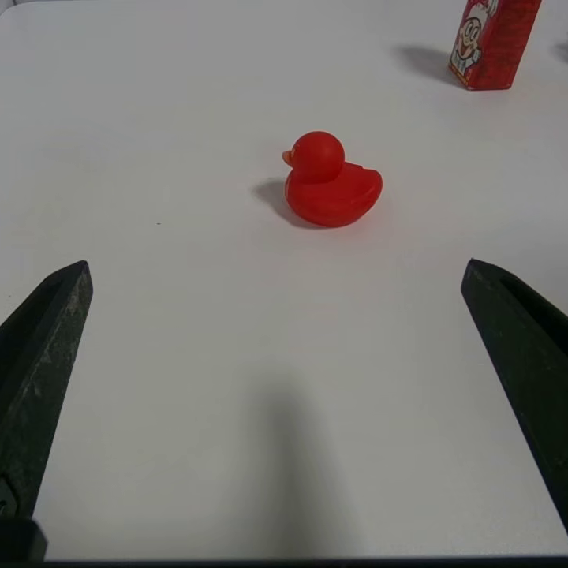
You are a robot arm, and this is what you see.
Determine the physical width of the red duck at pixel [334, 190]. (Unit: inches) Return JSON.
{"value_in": 1.7}
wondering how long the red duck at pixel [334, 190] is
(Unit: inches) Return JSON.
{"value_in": 2.4}
